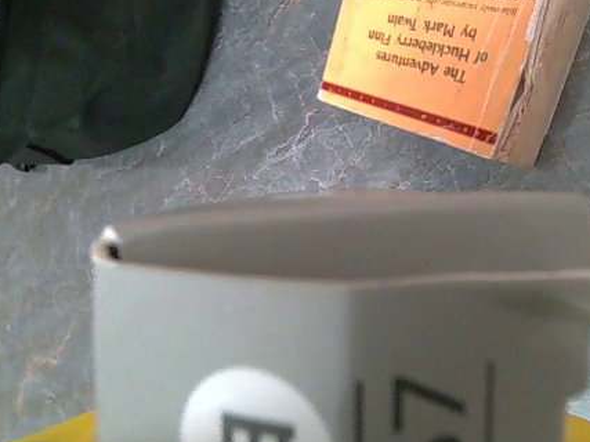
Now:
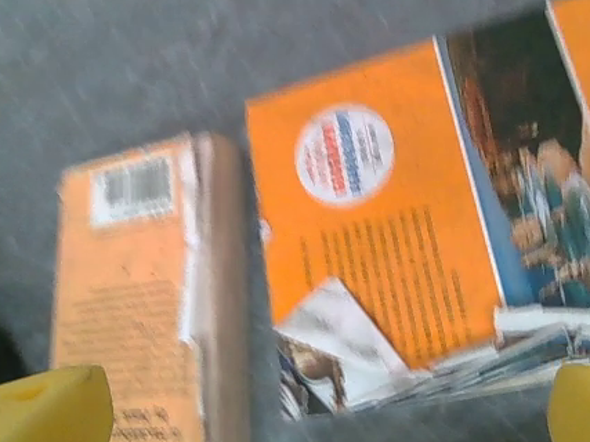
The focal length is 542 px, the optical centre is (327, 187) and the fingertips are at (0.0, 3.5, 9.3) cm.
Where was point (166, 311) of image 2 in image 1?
out of view
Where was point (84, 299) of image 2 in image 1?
out of view
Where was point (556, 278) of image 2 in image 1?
out of view
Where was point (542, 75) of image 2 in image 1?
out of view
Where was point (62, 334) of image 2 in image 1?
out of view
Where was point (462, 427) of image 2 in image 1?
out of view
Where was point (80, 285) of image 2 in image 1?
out of view
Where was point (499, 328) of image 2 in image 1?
out of view
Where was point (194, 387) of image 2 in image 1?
[528, 7]
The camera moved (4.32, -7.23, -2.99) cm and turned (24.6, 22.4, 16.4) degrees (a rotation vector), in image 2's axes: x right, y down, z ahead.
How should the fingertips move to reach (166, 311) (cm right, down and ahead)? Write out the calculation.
In image 1: out of view, so can't triangulate
Estimated depth ≈ 25.6 cm
Right of the camera = (x - centre x) * depth / focal length = (166 - 327) * 25.6 / 542 = -7.6 cm
Down from the camera = (y - centre y) * depth / focal length = (311 - 187) * 25.6 / 542 = 5.9 cm
Offset = (right, down, depth) - fingertips = (-7.6, 5.9, 25.6) - (0.0, 3.5, 9.3) = (-7.6, 2.4, 16.3) cm
Would closing now pinch that exact spot? no
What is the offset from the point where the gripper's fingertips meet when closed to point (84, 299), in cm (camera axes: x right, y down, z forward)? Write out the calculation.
In image 1: out of view, so can't triangulate
Estimated depth ≈ 27.8 cm
Right of the camera = (x - centre x) * depth / focal length = (84 - 327) * 27.8 / 542 = -12.5 cm
Down from the camera = (y - centre y) * depth / focal length = (299 - 187) * 27.8 / 542 = 5.7 cm
Offset = (right, down, depth) - fingertips = (-12.5, 5.7, 27.8) - (0.0, 3.5, 9.3) = (-12.5, 2.2, 18.5) cm
Would closing now pinch that exact spot? no
